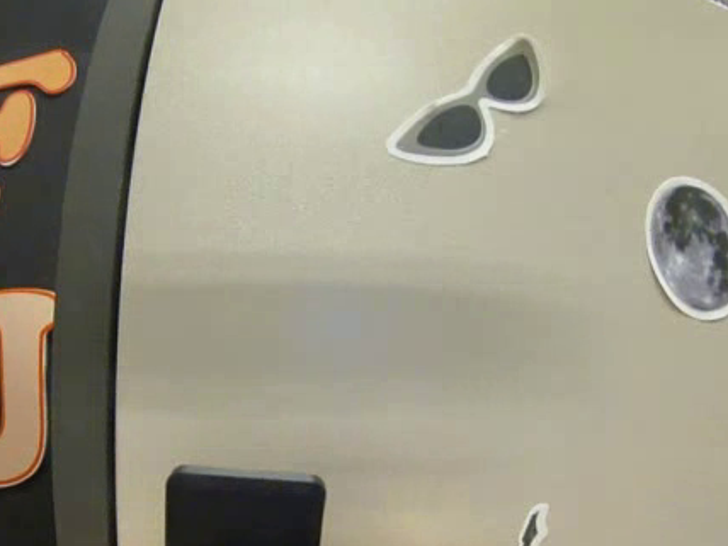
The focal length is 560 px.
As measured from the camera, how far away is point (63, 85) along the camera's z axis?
0.619m

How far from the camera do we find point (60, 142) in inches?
23.56

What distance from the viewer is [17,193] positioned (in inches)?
23.03

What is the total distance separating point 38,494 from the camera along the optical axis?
0.523 metres

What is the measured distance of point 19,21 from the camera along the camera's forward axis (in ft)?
2.127

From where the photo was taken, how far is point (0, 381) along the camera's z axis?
539mm

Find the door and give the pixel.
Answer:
(506, 414)

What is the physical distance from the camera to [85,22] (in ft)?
2.108

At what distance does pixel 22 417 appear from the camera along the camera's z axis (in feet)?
1.748
